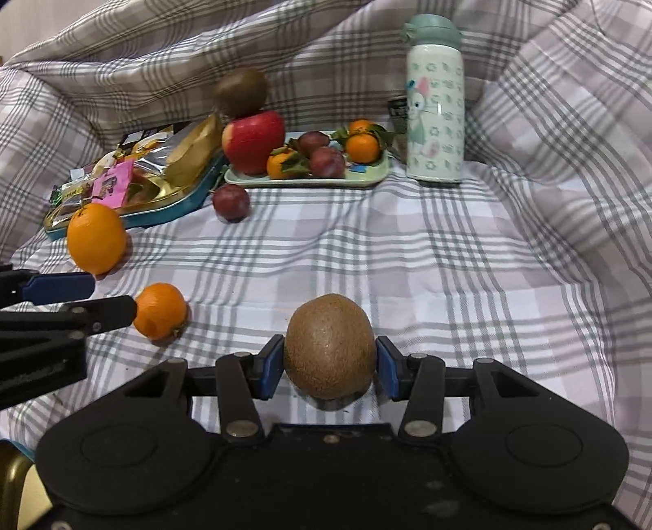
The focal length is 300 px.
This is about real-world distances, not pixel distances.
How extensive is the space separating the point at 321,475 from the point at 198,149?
352 millimetres

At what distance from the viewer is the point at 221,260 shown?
0.249 meters

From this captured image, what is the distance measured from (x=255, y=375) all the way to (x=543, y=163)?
11.55 inches

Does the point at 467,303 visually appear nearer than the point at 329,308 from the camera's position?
No

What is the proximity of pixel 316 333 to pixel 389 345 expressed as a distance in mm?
31

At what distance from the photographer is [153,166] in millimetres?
302

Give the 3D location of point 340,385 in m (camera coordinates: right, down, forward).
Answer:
(0.003, 0.049, 0.120)

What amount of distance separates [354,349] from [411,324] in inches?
3.13

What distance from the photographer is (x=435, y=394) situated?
0.231 ft

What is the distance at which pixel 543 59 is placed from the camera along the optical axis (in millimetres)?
200

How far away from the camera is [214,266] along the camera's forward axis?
9.56 inches

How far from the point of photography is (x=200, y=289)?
22.7cm

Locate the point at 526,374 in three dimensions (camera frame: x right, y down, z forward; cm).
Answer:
(12.1, 6.7, 15.6)

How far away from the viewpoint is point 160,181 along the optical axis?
0.289m

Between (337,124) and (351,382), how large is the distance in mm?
367

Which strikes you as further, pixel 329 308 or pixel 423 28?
pixel 423 28

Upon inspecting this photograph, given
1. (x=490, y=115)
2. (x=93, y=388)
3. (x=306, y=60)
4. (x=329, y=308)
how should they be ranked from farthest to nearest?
(x=306, y=60)
(x=490, y=115)
(x=93, y=388)
(x=329, y=308)

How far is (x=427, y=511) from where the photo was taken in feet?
0.116

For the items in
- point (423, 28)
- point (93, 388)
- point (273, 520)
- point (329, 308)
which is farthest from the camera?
point (423, 28)

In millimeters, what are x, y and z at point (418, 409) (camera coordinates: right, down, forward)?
(20, 33, 64)

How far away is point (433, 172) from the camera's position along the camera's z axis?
290mm

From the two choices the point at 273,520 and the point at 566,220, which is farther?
the point at 566,220

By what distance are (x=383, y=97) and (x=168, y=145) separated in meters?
0.289
